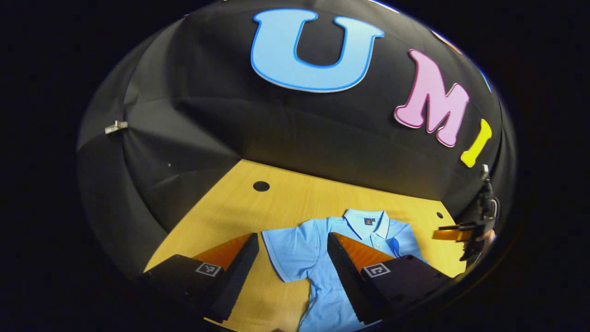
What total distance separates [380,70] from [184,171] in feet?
2.308

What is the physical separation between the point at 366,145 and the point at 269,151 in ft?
1.040

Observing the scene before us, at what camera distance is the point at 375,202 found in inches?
19.36

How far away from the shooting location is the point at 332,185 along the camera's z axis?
55.0cm

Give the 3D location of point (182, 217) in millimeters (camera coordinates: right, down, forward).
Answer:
(-304, 145, 280)

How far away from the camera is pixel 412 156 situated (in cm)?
39.7

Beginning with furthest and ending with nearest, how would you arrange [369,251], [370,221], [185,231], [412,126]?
[370,221]
[412,126]
[185,231]
[369,251]

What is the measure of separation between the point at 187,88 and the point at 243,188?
0.425 meters

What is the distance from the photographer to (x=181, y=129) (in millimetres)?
368

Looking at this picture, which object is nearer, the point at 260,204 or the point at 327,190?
the point at 260,204

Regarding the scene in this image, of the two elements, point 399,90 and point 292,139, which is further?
point 292,139

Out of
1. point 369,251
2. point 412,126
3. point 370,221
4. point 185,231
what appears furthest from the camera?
point 370,221

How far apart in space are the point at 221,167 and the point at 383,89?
1.986 ft

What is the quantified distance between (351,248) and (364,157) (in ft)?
1.306

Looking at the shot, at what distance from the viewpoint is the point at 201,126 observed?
407 mm

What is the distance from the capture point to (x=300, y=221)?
372 millimetres

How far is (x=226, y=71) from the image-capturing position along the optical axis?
269mm

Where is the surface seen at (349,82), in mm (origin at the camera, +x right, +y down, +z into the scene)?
(116, -225, 271)

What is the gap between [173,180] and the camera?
0.402 m

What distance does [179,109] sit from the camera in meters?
0.334

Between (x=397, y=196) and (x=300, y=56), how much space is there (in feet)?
2.247

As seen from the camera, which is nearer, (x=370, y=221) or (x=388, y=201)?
(x=370, y=221)

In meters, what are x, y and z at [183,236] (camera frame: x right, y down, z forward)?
(-0.272, 0.182, 0.234)
